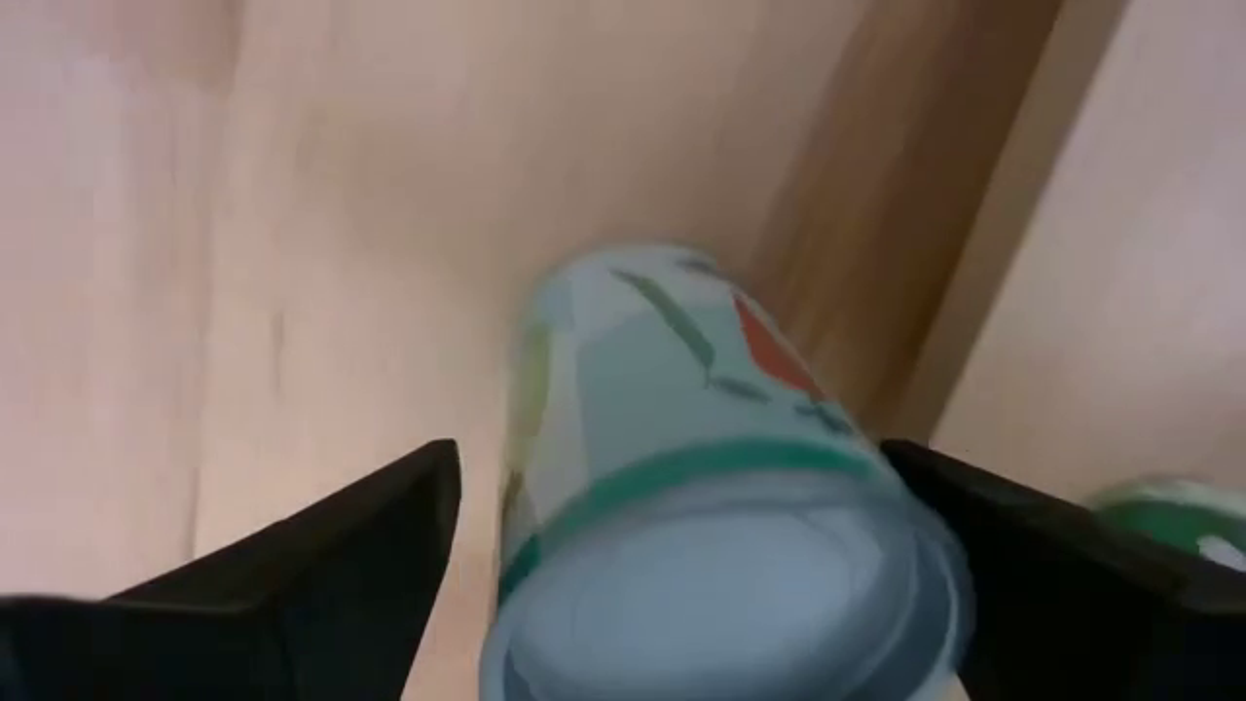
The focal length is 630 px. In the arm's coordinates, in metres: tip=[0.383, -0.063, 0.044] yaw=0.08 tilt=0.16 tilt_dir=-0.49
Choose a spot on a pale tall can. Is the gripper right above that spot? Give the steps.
Pale tall can: at (682, 487)
Where the gripper would land: (679, 462)
Gap right in the picture ≈ -0.007 m
Gap up in the picture ≈ 0.017 m (as if seen from straight overhead; perspective puts the point's pixel below the landing spot)
Picture right, in the arm's axes = (cos(yaw), sin(yaw)) = (cos(0.08), sin(0.08)) = (0.997, 0.080)
Picture up, in the arm's axes = (-sin(yaw), cos(yaw)) = (-0.080, 0.997)
Move = gap right · picture right + gap up · picture up = -0.007 · (0.997, 0.080) + 0.017 · (-0.080, 0.997) = (-0.008, 0.016) m
New position = tip + move = (0.383, -0.063) + (-0.008, 0.016) = (0.375, -0.047) m
Distance to move = √((-0.008)² + 0.016²) = 0.018 m
Lined up (within 0.02 m)? 0.018 < 0.02, so yes
